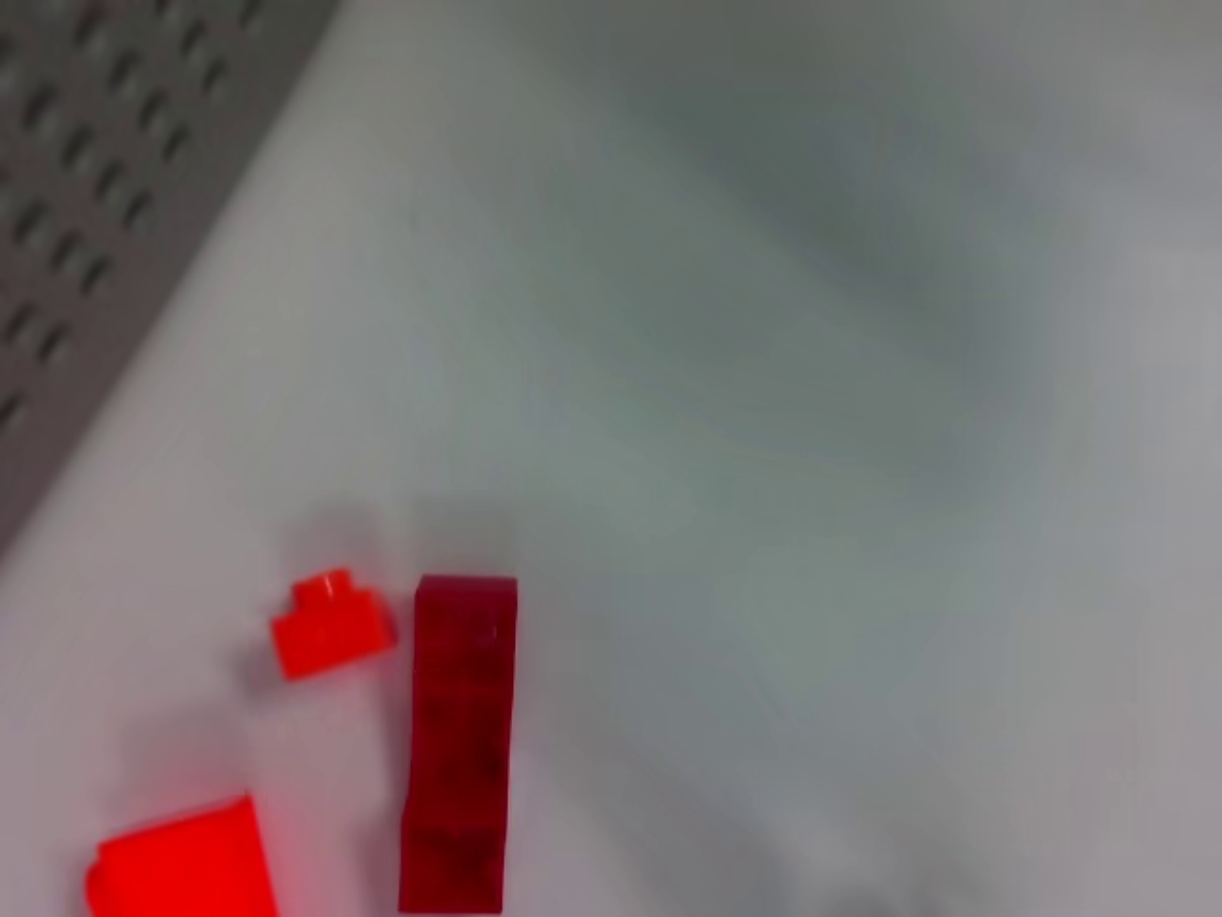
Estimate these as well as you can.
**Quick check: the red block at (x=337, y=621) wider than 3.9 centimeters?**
no

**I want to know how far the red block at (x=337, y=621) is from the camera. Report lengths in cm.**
around 17.4 centimeters

